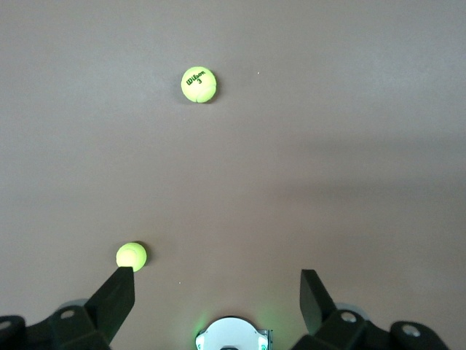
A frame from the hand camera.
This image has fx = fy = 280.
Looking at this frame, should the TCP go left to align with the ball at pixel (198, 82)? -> Yes
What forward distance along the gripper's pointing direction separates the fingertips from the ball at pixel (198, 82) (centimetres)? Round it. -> 39
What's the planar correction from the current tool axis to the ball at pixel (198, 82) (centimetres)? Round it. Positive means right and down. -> [-6, -21]
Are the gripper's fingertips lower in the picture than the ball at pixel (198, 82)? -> Yes
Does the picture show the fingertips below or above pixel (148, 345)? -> Above
